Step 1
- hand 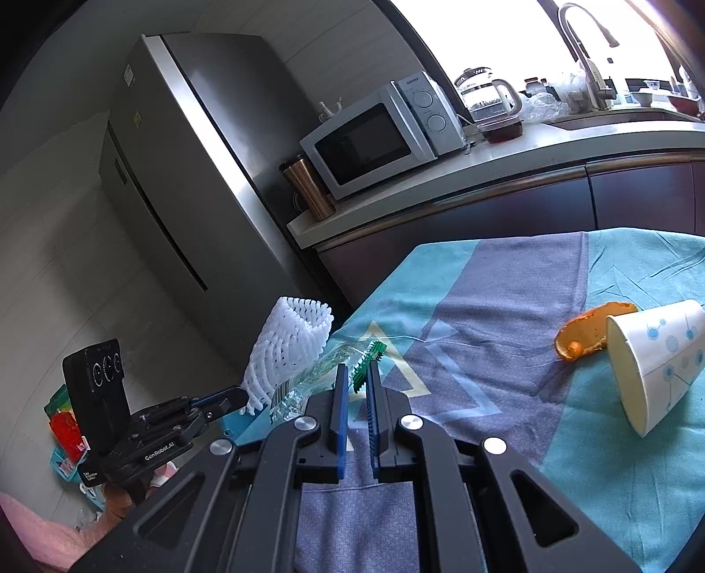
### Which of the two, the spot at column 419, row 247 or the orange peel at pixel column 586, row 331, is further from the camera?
the spot at column 419, row 247

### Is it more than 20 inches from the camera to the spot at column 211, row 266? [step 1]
yep

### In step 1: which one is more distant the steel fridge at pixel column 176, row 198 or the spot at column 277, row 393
the steel fridge at pixel column 176, row 198

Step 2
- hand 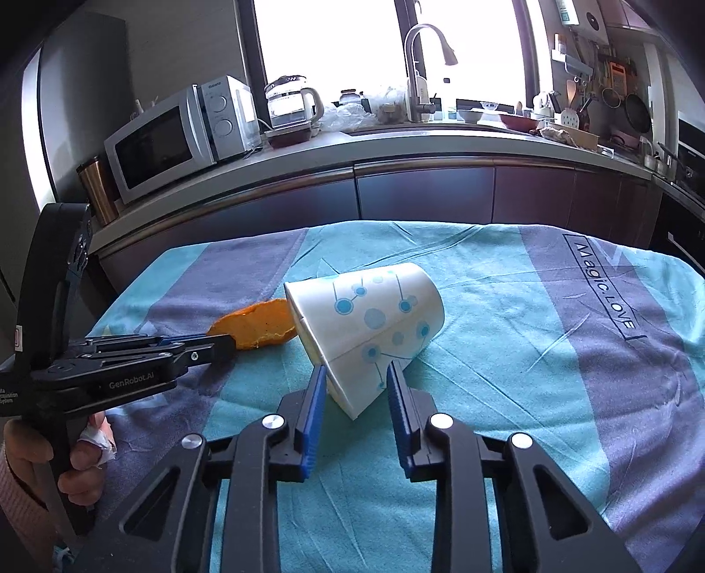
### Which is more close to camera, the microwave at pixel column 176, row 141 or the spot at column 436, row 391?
the spot at column 436, row 391

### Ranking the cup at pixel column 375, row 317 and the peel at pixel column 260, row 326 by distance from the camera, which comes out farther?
the peel

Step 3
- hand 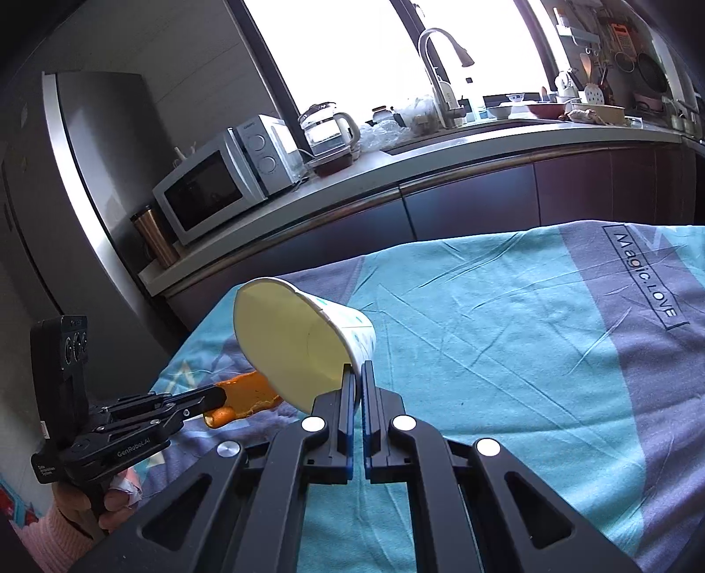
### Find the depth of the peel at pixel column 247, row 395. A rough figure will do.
roughly 8 inches

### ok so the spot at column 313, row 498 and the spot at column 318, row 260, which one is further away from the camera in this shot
the spot at column 318, row 260

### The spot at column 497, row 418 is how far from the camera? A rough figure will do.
roughly 6 inches

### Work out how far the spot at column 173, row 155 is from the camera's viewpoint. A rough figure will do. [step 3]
roughly 34 inches

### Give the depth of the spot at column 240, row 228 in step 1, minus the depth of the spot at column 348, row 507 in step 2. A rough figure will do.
23 inches

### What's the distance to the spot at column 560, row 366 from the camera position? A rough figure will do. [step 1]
roughly 6 inches

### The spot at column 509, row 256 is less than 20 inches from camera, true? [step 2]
yep

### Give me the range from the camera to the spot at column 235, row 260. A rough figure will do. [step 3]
roughly 24 inches

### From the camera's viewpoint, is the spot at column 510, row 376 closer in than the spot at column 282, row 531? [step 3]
nope

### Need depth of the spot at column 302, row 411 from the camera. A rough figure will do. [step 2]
roughly 3 inches

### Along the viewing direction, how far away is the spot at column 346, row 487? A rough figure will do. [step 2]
roughly 5 inches

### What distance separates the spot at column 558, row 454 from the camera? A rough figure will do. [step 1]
roughly 5 inches

